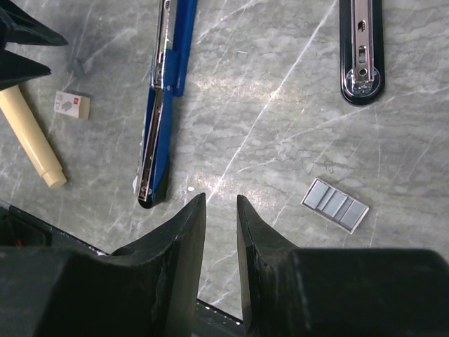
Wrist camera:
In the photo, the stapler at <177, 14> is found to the left of the gripper.
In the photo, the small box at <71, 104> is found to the left of the gripper.
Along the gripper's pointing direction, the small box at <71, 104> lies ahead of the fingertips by 23 cm.
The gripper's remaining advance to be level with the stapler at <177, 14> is 24 cm.
